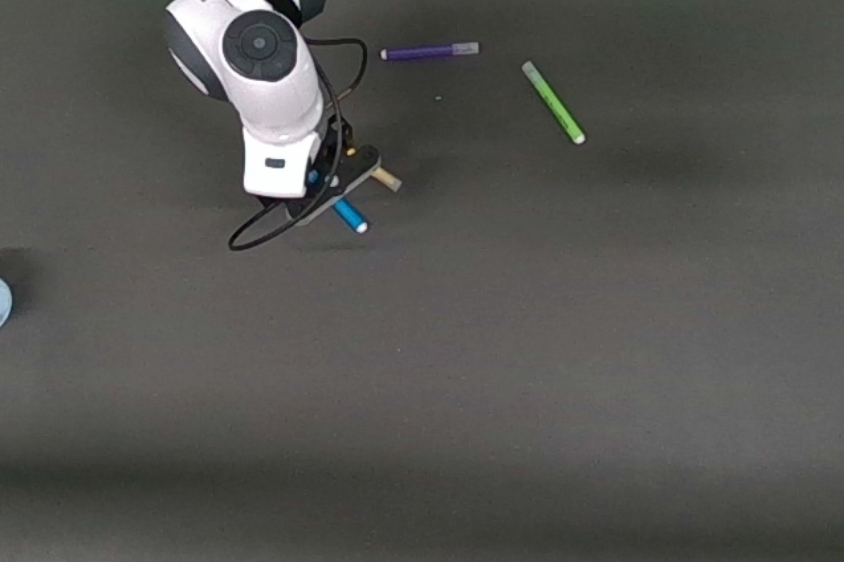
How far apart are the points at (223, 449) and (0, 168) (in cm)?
47.9
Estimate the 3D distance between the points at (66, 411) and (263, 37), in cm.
54.1
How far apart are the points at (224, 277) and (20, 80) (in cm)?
41.2
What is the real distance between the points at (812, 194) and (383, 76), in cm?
56.7
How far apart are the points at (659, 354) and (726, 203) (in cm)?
21.6
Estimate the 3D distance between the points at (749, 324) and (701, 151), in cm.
22.4
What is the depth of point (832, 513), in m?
0.955
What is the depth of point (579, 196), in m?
1.101
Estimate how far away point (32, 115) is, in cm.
117.2
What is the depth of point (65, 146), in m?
1.152
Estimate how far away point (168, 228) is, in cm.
111.0
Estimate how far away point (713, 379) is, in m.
1.012
